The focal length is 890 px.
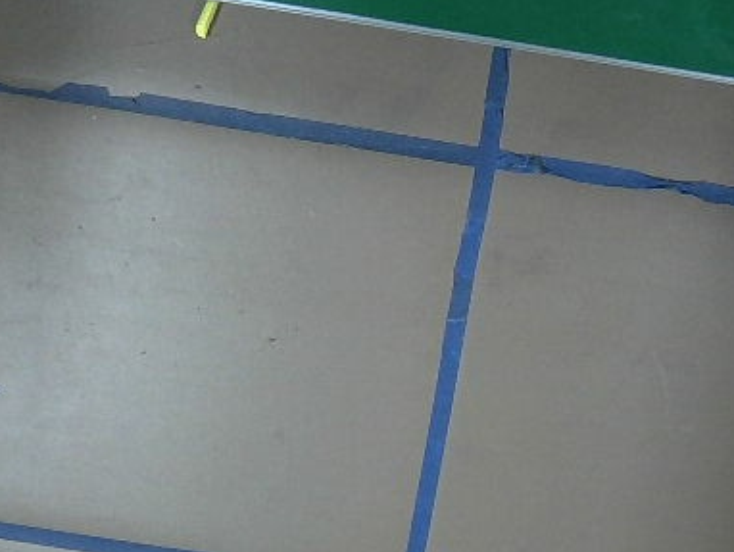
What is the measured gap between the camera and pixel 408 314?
462 mm

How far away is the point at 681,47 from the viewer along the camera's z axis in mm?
358

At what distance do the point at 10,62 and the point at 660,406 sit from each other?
0.376 meters

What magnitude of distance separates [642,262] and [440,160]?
4.57 inches

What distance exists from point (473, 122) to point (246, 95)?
0.114 metres

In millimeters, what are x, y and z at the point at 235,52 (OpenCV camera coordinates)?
(-65, -110, 442)

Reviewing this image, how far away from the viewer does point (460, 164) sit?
17.59 inches

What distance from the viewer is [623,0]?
359 mm

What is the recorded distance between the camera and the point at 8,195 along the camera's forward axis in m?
0.461

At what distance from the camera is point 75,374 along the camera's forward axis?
47.7 cm

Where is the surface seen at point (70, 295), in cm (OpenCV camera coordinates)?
(-15.4, 1.0, 46.9)

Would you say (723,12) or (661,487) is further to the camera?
(661,487)

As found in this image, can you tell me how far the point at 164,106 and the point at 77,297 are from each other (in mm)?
109

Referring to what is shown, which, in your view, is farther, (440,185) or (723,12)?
(440,185)

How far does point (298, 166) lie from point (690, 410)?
242 mm

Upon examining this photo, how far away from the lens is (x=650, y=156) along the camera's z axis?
17.37 inches

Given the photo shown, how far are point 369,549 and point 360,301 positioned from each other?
0.139 meters

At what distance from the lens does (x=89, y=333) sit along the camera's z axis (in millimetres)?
472

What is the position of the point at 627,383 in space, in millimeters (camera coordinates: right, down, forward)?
(137, 57, 463)

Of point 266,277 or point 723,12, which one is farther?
point 266,277

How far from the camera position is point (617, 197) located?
446 millimetres
